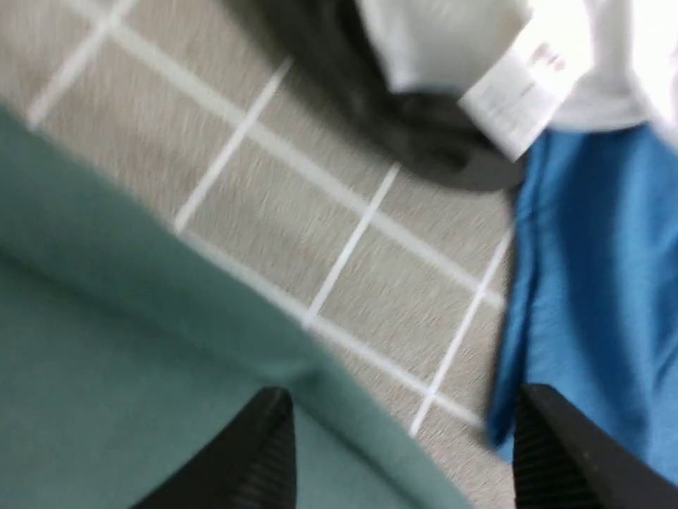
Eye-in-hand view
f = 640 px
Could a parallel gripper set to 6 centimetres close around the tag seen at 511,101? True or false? true
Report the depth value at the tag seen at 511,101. 21.5 centimetres
